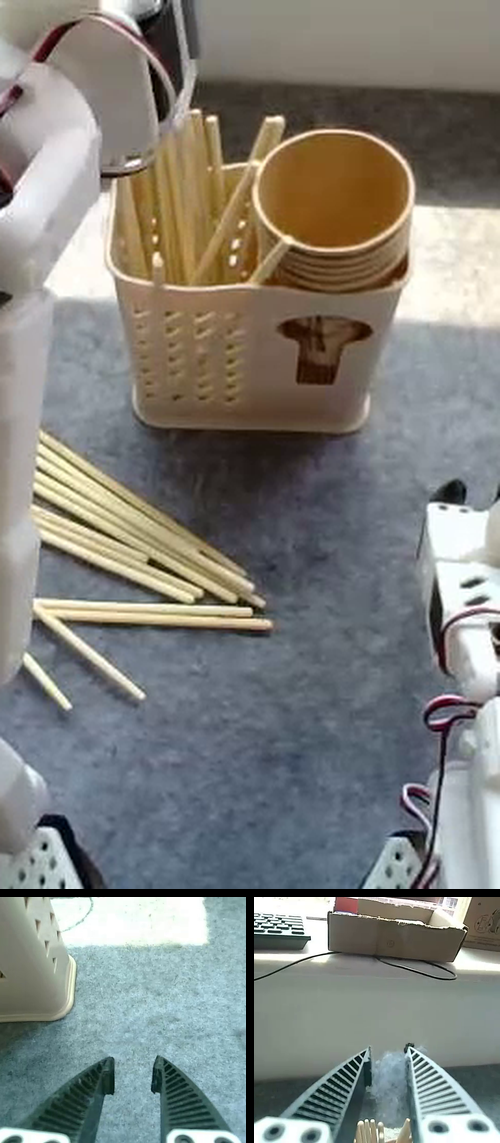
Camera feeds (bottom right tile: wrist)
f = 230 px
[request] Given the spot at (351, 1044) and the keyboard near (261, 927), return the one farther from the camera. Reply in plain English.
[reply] Depth comparison of the spot at (351, 1044) and the keyboard near (261, 927): the farther is the spot at (351, 1044).
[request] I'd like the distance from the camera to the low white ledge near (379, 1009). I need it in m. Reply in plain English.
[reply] The camera is separated from the low white ledge near (379, 1009) by 0.406 metres.
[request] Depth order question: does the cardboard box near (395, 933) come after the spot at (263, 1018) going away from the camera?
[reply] No
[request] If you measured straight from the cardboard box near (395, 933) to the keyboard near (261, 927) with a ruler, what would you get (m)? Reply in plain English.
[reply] From the cardboard box near (395, 933) to the keyboard near (261, 927) it is 0.177 metres.
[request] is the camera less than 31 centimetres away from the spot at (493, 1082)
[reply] No
